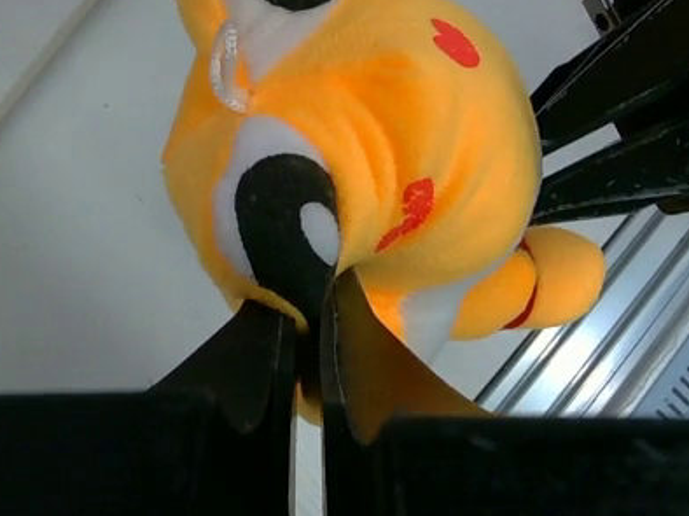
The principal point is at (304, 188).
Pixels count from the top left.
**What translation, in cm, carries the fingertip point onto the orange plush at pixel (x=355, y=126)? Express it along the camera axes: x right, y down, z forward.**
0.9, -3.0, -2.3

